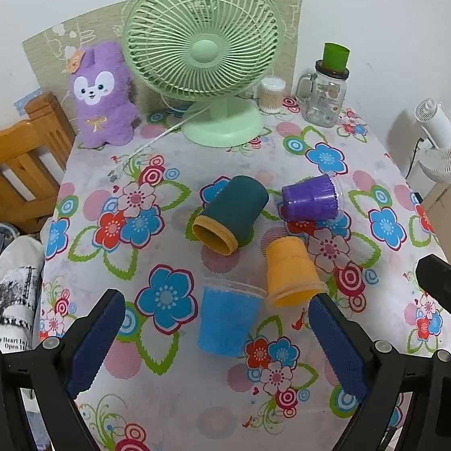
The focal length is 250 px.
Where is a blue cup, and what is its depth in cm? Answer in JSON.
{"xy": [231, 305], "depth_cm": 24.7}
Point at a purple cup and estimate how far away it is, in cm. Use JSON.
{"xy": [309, 199], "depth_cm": 32.1}
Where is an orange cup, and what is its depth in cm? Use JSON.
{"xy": [294, 281], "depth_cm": 24.9}
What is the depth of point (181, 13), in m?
0.209
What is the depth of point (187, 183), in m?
0.417
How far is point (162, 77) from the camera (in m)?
0.301
